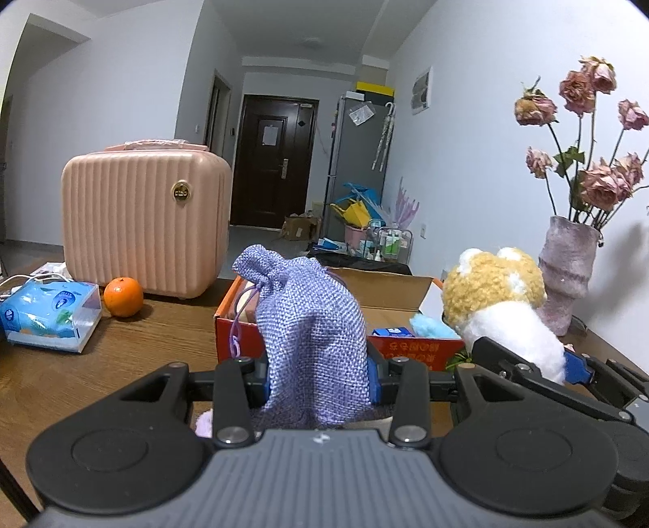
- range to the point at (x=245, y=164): 4.47 metres
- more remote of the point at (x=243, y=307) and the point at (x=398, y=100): The point at (x=398, y=100)
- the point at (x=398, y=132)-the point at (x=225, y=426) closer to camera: The point at (x=225, y=426)
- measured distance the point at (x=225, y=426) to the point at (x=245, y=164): 4.88 metres
